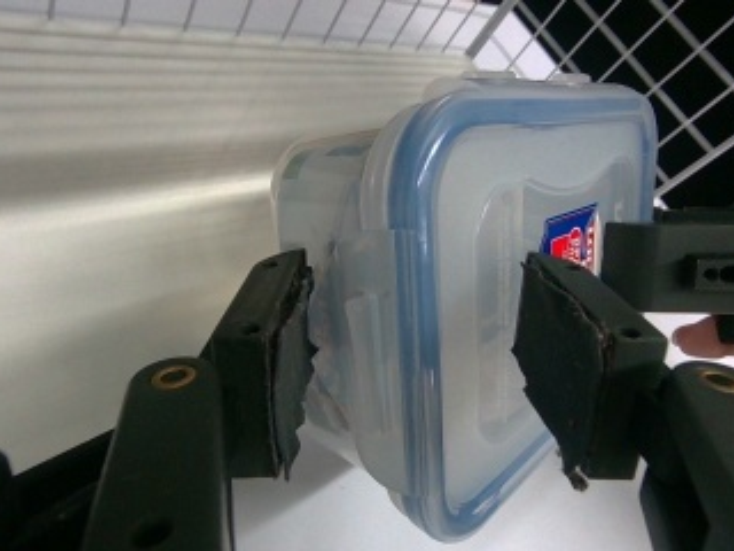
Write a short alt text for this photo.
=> Black gripper jaws on either side of a clear plastic food container.
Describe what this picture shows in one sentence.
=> A black two-fingered gripper is positioned around a clear plastic container with a blue-edged lid, which stands on its side on a white surface near a white wire grid.
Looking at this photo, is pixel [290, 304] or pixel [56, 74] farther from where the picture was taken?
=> Pixel [56, 74].
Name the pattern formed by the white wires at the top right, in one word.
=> Grid
